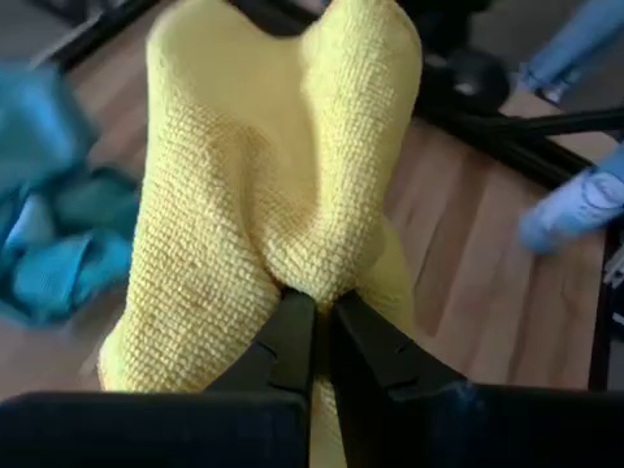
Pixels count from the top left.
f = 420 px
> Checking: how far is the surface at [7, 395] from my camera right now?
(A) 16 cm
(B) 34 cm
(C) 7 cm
B
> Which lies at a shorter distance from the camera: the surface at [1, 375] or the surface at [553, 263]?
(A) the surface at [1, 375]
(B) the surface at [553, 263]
A
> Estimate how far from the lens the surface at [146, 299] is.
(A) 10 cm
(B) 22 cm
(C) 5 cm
A
